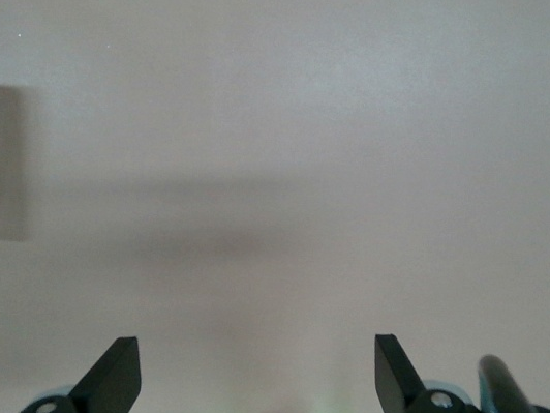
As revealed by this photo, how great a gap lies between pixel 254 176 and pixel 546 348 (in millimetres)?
571

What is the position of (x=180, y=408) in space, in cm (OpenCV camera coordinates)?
(-17.3, 37.0, 74.3)

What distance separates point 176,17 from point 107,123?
0.650 ft

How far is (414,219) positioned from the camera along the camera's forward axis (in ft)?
2.09

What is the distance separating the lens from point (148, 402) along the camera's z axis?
29.33 inches

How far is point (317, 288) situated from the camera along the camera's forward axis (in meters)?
0.67

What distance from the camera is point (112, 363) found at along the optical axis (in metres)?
0.13

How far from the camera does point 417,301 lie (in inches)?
26.22

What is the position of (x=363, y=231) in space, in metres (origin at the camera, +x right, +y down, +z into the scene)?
(0.143, 0.040, 0.646)

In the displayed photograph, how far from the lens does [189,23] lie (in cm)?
59.5

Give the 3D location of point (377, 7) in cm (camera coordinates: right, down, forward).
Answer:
(15.1, -29.0, 57.1)

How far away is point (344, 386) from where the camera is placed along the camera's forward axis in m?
0.71

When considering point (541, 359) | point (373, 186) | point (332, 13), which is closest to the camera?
point (332, 13)

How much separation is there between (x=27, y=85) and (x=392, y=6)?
576 millimetres

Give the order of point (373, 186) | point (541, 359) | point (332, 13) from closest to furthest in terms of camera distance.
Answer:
point (332, 13) < point (373, 186) < point (541, 359)

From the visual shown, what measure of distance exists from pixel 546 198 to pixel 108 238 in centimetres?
71.4

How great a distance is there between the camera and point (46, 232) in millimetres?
686

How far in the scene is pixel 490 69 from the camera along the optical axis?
0.58 metres

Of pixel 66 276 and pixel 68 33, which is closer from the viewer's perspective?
pixel 68 33

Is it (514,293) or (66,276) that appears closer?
(514,293)

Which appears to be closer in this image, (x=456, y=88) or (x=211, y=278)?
(x=456, y=88)

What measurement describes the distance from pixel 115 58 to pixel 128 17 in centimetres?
6.5

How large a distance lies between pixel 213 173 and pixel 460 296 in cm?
45.4
